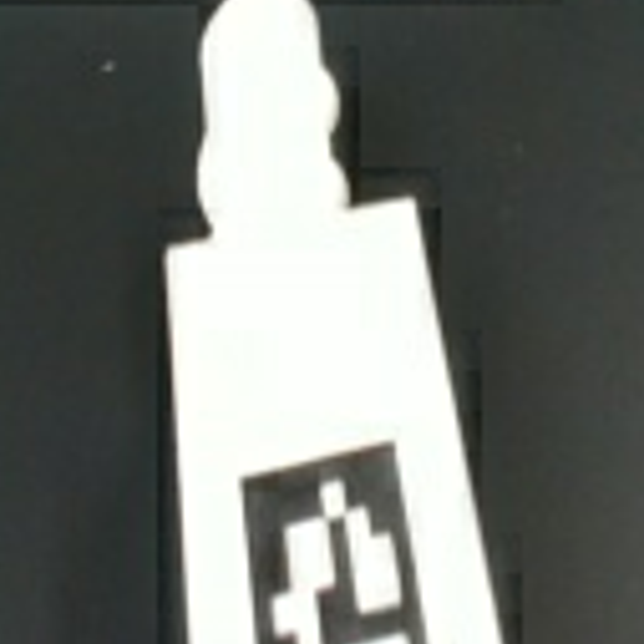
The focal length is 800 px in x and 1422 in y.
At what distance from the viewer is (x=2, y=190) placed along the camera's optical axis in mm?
156

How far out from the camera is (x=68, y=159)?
0.523 feet

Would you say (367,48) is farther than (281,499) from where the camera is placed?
Yes

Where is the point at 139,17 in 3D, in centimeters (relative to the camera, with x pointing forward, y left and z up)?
(17.4, 4.0, 3.7)

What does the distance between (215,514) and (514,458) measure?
64 millimetres

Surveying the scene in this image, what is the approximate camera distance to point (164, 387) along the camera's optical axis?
142 millimetres

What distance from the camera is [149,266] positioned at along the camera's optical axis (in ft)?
0.496

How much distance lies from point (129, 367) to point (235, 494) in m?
0.052

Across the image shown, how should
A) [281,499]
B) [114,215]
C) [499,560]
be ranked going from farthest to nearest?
[114,215] → [499,560] → [281,499]

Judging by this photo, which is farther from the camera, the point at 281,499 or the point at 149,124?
the point at 149,124

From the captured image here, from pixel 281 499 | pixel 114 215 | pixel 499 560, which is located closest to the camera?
pixel 281 499

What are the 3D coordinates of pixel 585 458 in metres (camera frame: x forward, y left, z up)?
(0.141, -0.046, -0.013)

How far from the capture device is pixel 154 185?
0.158 meters

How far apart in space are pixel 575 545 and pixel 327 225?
0.055 m

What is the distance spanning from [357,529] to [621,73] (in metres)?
0.108

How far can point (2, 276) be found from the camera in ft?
0.487

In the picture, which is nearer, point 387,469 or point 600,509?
point 387,469

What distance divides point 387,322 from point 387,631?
0.083 ft

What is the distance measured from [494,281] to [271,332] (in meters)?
0.062

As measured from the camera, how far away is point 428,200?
160 millimetres

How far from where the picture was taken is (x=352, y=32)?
0.577 feet

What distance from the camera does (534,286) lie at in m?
0.154

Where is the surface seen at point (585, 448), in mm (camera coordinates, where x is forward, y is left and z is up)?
(142, -46, -13)
